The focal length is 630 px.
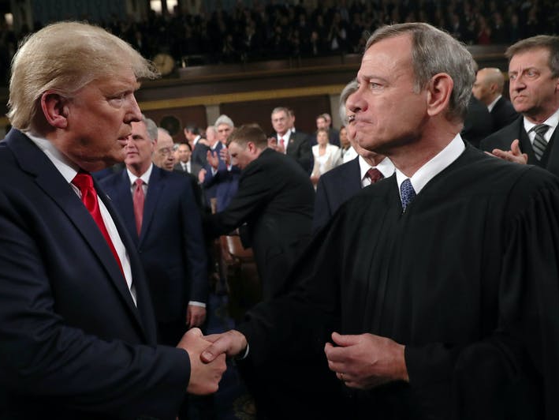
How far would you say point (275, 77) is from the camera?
16.2 m

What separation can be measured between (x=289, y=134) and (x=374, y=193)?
773 centimetres

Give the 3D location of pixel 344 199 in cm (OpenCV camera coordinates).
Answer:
(34, -6, 331)

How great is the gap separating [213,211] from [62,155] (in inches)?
200

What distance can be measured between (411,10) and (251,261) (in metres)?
14.0

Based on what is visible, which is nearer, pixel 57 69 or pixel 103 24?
pixel 57 69

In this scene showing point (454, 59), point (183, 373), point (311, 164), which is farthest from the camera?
point (311, 164)

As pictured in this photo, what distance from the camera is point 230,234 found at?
5.92 m

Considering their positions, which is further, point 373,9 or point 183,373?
point 373,9

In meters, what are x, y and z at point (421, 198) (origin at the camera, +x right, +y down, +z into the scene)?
(0.41, -0.03, 1.84)

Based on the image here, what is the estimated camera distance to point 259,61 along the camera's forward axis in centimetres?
1630

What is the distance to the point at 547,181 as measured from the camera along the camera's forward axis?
1676 mm

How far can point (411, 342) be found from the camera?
1.73 metres

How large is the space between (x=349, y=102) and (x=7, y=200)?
0.99 metres

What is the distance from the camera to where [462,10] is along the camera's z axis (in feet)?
55.4

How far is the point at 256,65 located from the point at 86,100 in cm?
1495

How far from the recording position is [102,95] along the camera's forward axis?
167 cm

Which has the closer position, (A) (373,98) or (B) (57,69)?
(B) (57,69)

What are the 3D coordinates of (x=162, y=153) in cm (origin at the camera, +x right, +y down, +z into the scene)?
(-83, -40, 446)

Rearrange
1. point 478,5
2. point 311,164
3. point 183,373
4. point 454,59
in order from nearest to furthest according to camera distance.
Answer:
point 183,373 → point 454,59 → point 311,164 → point 478,5

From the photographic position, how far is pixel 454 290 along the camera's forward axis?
168cm

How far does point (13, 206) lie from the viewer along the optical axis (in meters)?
1.44

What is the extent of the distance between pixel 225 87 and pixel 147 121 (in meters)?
12.6
